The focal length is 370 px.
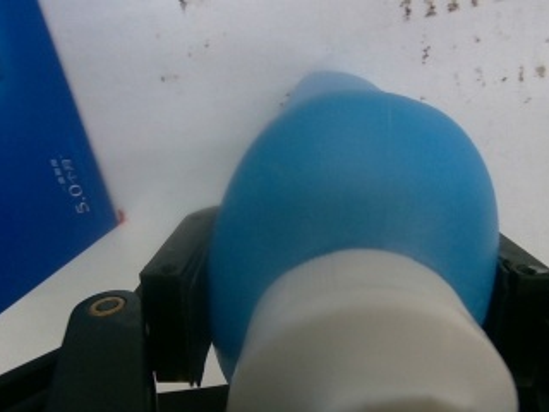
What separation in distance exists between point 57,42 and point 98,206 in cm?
9.4

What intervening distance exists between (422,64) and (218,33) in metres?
0.112

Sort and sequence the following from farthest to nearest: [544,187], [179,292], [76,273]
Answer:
[76,273]
[544,187]
[179,292]

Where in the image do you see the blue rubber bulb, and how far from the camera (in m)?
(357, 187), 0.069 m

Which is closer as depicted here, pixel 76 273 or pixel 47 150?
pixel 47 150

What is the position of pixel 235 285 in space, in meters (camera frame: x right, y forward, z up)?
(-0.008, 0.076, -0.016)

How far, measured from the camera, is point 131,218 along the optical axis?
0.803 ft

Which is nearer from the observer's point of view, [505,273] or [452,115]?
[505,273]

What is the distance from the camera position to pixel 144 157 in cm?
23.0

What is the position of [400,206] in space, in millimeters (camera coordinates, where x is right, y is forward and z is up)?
(24, 69, 0)

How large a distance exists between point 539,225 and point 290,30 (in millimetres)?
190

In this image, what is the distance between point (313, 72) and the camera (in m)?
0.205

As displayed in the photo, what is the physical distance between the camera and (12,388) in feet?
0.204

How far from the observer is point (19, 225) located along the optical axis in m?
0.170

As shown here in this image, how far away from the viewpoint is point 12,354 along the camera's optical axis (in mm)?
292

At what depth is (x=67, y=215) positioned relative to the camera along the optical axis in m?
0.201

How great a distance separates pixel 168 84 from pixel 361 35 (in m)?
0.110

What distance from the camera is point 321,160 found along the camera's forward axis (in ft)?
0.234
